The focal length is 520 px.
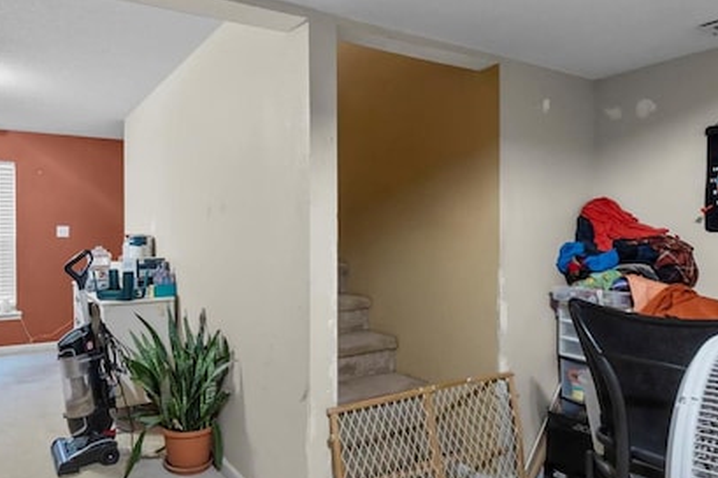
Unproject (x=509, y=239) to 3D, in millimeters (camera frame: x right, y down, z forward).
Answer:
(738, 3, 2730)

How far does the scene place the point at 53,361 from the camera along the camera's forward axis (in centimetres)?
468

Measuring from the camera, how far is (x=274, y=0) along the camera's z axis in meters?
1.90

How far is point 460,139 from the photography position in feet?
9.35

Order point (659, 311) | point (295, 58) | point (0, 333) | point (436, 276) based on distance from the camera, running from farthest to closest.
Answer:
point (0, 333) > point (436, 276) > point (659, 311) > point (295, 58)

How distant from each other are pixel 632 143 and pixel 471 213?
3.26 ft

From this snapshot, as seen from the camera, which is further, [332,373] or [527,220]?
[527,220]

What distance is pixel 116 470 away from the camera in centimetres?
265

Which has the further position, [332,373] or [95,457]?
[95,457]

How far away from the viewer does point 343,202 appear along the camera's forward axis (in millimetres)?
3676

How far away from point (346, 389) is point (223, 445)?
0.73m

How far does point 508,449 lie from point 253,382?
1.31 m

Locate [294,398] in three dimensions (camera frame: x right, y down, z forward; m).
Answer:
(-0.28, 0.66, 2.13)

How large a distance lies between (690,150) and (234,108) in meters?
2.28

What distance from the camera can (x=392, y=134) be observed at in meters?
3.23

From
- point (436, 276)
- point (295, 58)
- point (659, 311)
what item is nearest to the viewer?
point (295, 58)

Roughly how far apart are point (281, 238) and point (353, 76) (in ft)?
5.62

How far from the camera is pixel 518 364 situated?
2786 millimetres

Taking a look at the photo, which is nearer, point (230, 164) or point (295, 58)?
point (295, 58)

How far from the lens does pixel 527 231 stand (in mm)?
2816

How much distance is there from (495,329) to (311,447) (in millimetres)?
1140

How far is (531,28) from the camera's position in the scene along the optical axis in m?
2.34

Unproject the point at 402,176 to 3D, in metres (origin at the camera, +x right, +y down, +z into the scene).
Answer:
(0.24, -0.37, 3.15)
